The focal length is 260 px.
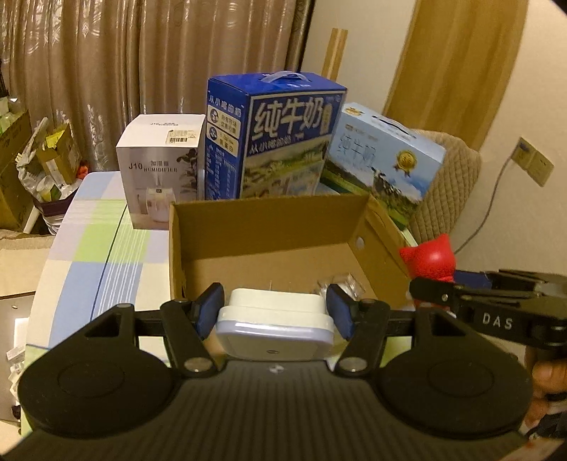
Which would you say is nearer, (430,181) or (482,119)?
(430,181)

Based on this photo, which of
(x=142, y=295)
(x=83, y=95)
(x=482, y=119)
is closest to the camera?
(x=142, y=295)

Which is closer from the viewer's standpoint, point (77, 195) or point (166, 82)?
point (77, 195)

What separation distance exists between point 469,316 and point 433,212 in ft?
2.74

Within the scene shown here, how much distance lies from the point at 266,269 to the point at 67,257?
1.239 ft

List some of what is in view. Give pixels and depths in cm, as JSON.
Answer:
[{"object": "dark blue milk carton", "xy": [279, 135], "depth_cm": 36.9}, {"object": "open cardboard box", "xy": [269, 227], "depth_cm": 42.8}, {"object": "light blue milk carton", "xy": [382, 160], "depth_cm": 54.0}, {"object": "white humidifier box", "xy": [161, 174], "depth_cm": 38.6}, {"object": "figurine", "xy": [428, 261], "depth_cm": 19.3}, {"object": "pale lilac lid", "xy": [274, 328], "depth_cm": 11.3}]

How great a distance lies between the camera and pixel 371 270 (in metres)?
0.46

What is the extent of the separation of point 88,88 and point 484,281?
65.60 inches

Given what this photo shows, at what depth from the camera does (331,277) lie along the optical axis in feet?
1.46

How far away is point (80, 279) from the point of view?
354mm

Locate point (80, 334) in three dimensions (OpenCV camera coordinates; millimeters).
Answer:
(-61, 35, 61)

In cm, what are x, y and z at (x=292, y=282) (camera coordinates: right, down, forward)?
(2.8, 9.7, 44.2)

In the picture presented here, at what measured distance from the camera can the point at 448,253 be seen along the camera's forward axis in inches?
7.57

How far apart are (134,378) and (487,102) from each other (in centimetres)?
104.7

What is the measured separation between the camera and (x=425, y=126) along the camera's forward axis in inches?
25.87

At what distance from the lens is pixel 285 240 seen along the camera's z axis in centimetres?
46.4

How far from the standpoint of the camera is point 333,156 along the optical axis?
615 millimetres

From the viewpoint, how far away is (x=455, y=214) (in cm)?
86.2
